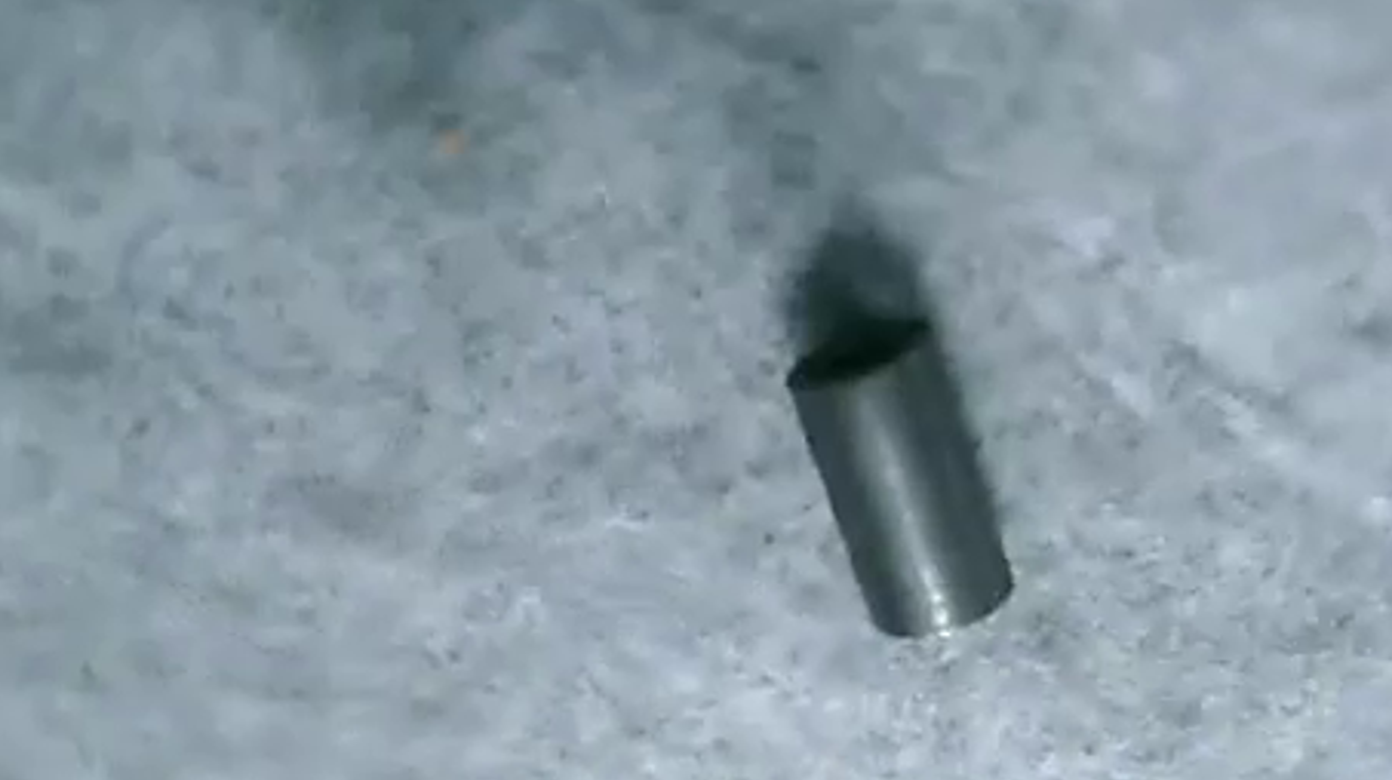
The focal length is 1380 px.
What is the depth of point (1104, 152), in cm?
15.1
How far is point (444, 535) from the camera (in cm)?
18.0
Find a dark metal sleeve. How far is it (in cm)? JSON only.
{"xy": [874, 391], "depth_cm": 15.0}
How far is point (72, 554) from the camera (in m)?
0.19
